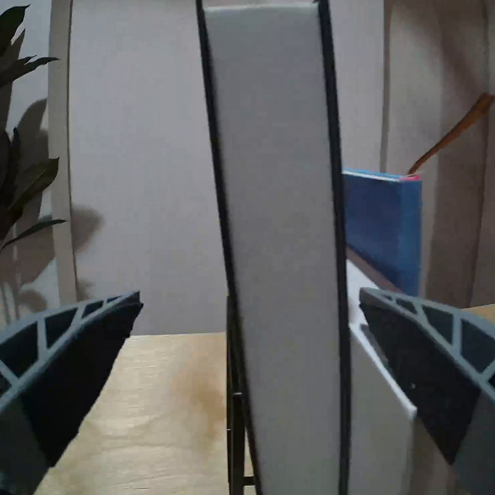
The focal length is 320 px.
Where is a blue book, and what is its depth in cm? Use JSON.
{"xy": [382, 203], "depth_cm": 15.2}
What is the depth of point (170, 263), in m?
1.441
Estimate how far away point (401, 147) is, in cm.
157.5
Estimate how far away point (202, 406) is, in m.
0.315
